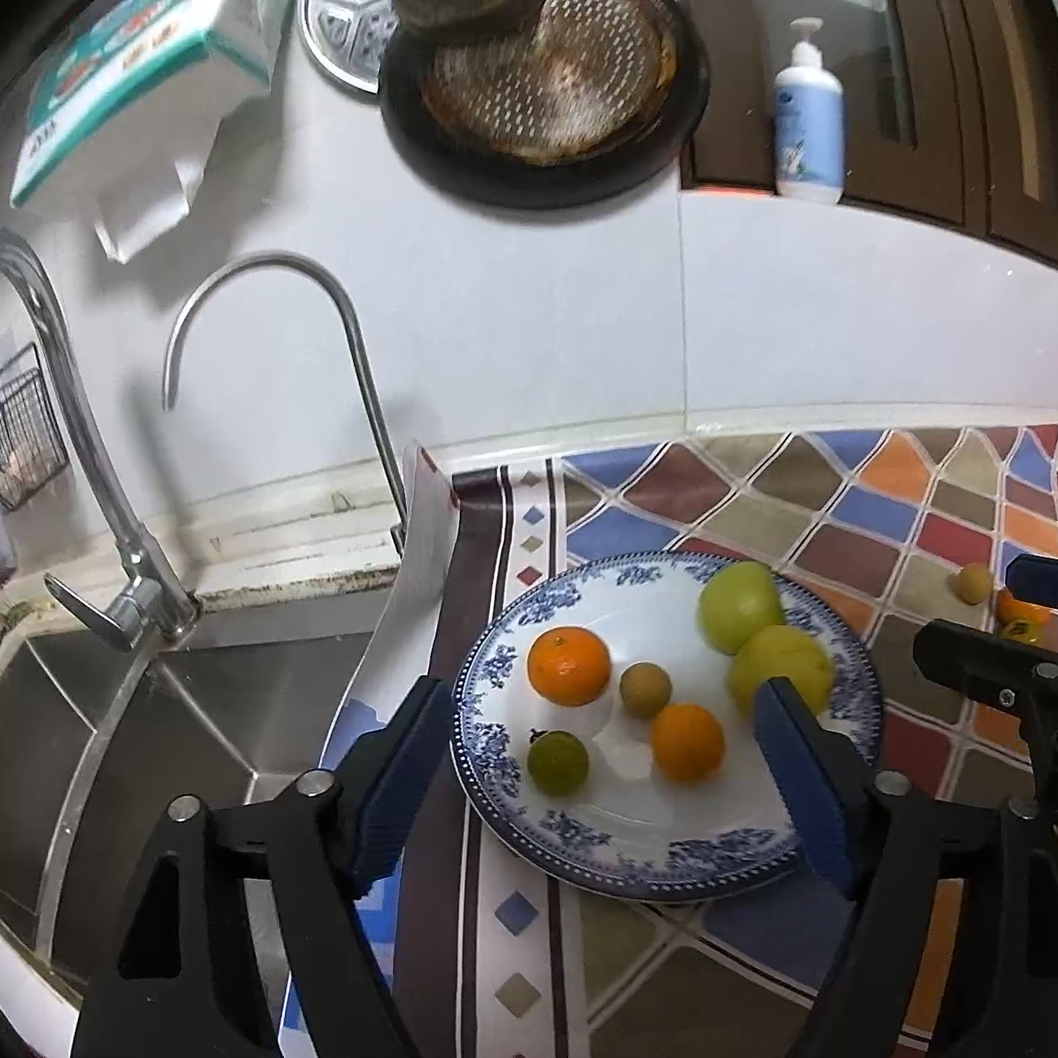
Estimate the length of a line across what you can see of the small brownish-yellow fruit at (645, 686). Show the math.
True span ≈ 2.7 cm
Edges: (624, 709), (663, 669)
Span in pixels = sqrt((663 - 624)^2 + (709 - 669)^2) = 56 px
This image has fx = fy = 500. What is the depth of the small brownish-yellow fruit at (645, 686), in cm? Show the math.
Distance from the camera = focal length * true span / span in pixels = 500 * 2.7 / 56 = 24.1 cm
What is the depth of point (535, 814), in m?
0.19
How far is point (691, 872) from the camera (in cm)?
16.5
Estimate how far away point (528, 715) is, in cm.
24.3
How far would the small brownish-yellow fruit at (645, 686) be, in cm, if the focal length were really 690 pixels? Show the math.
Distance from the camera = focal length * true span / span in pixels = 690 * 2.7 / 56 = 33.3 cm
